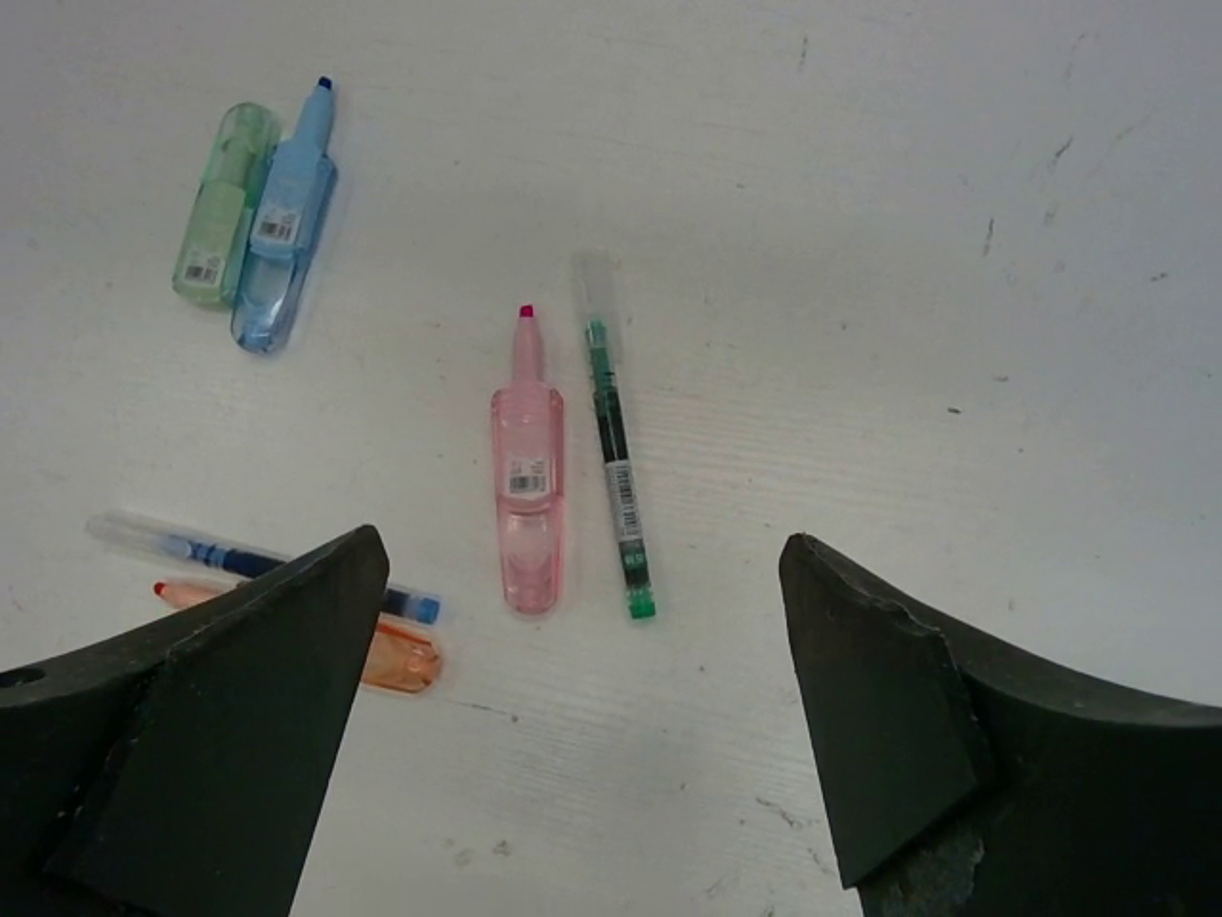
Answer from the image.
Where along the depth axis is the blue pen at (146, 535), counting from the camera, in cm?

Approx. 29.9 centimeters

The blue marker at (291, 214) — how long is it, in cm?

Approx. 11.7 centimeters

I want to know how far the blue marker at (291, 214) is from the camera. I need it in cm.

Approx. 29.3 centimeters

